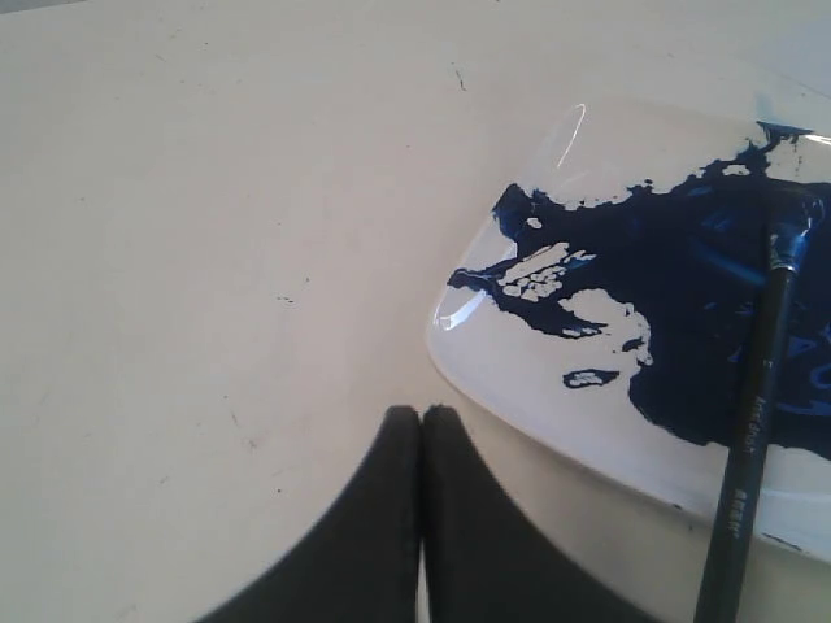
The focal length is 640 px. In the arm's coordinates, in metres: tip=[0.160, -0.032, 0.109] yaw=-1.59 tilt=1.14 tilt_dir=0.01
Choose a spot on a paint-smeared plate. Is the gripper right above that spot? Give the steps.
Paint-smeared plate: at (592, 318)
Going straight down, the gripper lands: below the picture
Offset right in the picture: about 0.073 m
Offset up in the picture: about 0.132 m
Picture right, in the arm's axes = (cos(yaw), sin(yaw)) = (cos(-1.59), sin(-1.59)) = (-0.019, -1.000)
Picture up, in the arm's axes = (-sin(yaw), cos(yaw)) = (1.000, -0.019)
Move = offset right * picture right + offset up * picture up = 0.073 * (-0.019, -1.000) + 0.132 * (1.000, -0.019) = (0.131, -0.076) m
Target = tip + move = (0.160, -0.032) + (0.131, -0.076) = (0.291, -0.108) m
Distance to move = sqrt(0.131^2 + (-0.076)^2) = 0.151 m
Lined up (within 0.02 m)? 0.151 >= 0.02, so no
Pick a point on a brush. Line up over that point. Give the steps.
Brush: at (795, 210)
Going straight down, the gripper lands: below the picture
Offset right in the picture: about 0.186 m
Offset up in the picture: about 0.196 m
Picture right, in the arm's axes = (cos(yaw), sin(yaw)) = (cos(-1.59), sin(-1.59)) = (-0.019, -1.000)
Picture up, in the arm's axes = (-sin(yaw), cos(yaw)) = (1.000, -0.019)
Move = offset right * picture right + offset up * picture up = 0.186 * (-0.019, -1.000) + 0.196 * (1.000, -0.019) = (0.192, -0.190) m
Target = tip + move = (0.160, -0.032) + (0.192, -0.190) = (0.352, -0.222) m
Distance to move = sqrt(0.192^2 + (-0.190)^2) = 0.270 m
Lined up before moving (within 0.02 m)? 0.270 >= 0.02, so no
